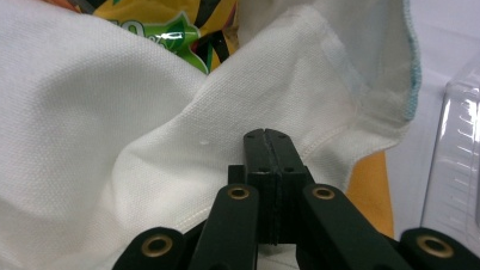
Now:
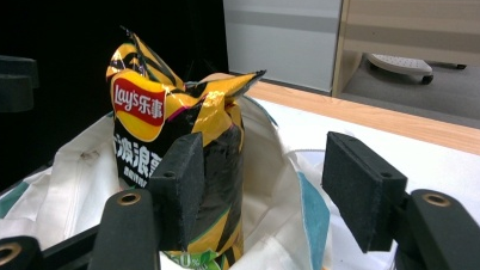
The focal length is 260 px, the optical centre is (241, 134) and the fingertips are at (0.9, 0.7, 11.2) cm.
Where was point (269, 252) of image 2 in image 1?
[304, 30]
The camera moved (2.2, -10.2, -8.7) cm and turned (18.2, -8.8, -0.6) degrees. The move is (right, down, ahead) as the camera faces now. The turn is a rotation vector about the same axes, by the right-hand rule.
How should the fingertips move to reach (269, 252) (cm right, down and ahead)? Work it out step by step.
In image 1: (304, 30)
Lens distortion: small
With the camera's turn undone = (304, 30) rotated by (-18.2, 8.8, 0.6) degrees = (343, 116)
Shift in y = 116 - 252 = -136 px
Pixels from centre = 116 - 134 = -18 px
Depth = (focal length × move down - pixels from centre × move ahead) / shift = (260 × (-10.2) - (-18) × (-8.7)) / (-136) = (-2652 - 156.6) / (-136) = -2808.6 / (-136) = 20.7 cm
Right of the camera = (x - centre x) × depth / focal length = (269 - 241) × 20.7 / 260 = 2.2 cm
Down from the camera = (y - centre y) × depth / focal length = (252 - 134) × 20.7 / 260 = 9.4 cm
From the fingertips = (right, down, depth) - fingertips = (2.2, 9.4, 20.7) - (0.9, 0.7, 11.2) = (1.3, 8.7, 9.5) cm
Between the fingers? no
